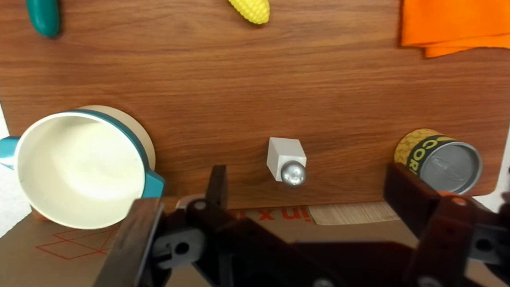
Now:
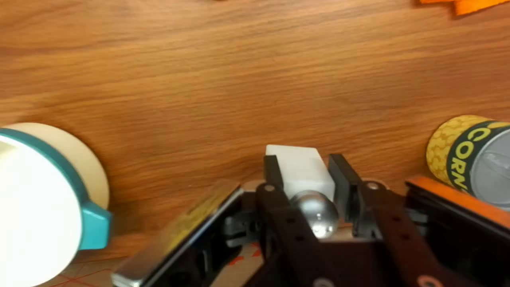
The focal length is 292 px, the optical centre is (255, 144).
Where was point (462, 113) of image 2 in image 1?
[422, 127]
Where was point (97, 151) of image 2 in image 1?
[149, 131]
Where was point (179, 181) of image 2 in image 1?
[210, 159]
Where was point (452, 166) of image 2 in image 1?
[410, 165]
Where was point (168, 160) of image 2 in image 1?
[203, 142]
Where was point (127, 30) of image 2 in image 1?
[184, 42]
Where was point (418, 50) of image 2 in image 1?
[396, 79]
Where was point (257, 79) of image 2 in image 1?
[278, 89]
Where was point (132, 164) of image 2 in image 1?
[175, 143]
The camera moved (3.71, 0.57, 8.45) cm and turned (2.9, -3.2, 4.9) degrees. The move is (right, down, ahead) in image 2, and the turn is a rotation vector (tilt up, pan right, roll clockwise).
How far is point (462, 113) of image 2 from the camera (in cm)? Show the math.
Match in image 1: (422, 127)
Lens distortion: small
With the camera's turn undone = (422, 127) rotated by (-2.9, 3.2, -4.9) degrees = (442, 126)
Parallax in x = 442 - 462 = -20 px
Pixels from centre = 442 - 255 = 187 px
Depth = (focal length × move right - pixels from centre × move ahead) / parallax = (292 × 3.71 - 187 × 8.45) / (-20) = (1083.32 - 1580.15) / (-20) = -496.83 / (-20) = 24.8 cm
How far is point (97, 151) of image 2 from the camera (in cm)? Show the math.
Match in image 1: (149, 131)
Lens distortion: small
With the camera's turn undone = (149, 131) rotated by (-2.9, 3.2, -4.9) degrees = (167, 154)
Parallax in x = 167 - 97 = 70 px
Pixels from centre = 167 - 255 = -88 px
Depth = (focal length × move right - pixels from centre × move ahead) / parallax = (292 × 3.71 - (-88) × 8.45) / 70 = (1083.32 - (-743.6)) / 70 = 1826.92 / 70 = 26.1 cm
